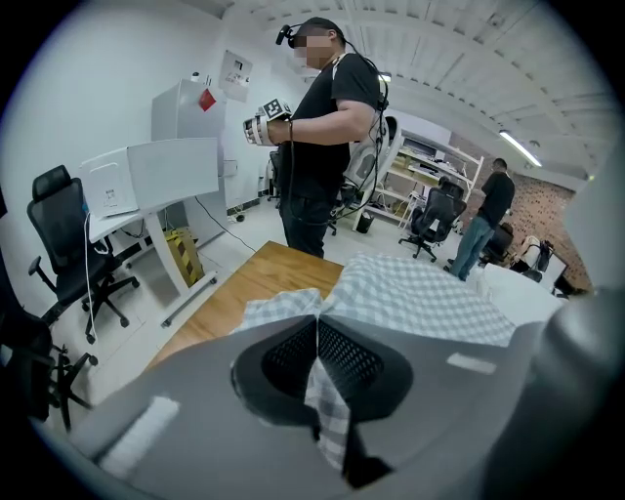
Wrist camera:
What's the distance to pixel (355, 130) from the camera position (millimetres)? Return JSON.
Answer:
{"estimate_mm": 387}
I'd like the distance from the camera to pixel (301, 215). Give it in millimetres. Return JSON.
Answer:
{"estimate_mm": 653}
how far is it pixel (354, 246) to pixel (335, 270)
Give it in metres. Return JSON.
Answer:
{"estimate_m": 1.735}
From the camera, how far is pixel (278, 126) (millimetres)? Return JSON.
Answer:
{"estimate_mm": 399}
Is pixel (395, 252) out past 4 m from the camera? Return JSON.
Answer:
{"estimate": false}
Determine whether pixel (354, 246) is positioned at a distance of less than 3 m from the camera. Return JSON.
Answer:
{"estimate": true}
